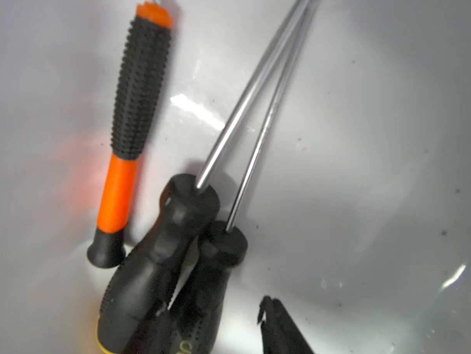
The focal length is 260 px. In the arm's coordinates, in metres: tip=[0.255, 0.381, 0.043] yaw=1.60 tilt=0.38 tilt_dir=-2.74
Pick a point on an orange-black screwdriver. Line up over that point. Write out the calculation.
Orange-black screwdriver: at (139, 96)
Going straight down, the gripper lands at: (218, 298)
Offset right in the picture: about -0.026 m
Offset up in the picture: about 0.074 m
Picture right, in the arm's axes = (cos(yaw), sin(yaw)) = (cos(1.60), sin(1.60)) = (-0.029, 1.000)
Picture up, in the arm's axes = (-sin(yaw), cos(yaw)) = (-1.000, -0.029)
Move = offset right * picture right + offset up * picture up = -0.026 * (-0.029, 1.000) + 0.074 * (-1.000, -0.029) = (-0.073, -0.028) m
Target = tip + move = (0.255, 0.381) + (-0.073, -0.028) = (0.182, 0.353) m
Distance to move = sqrt((-0.073)^2 + (-0.028)^2) = 0.078 m
Already lined up (within 0.02 m)? 0.078 >= 0.02, so no
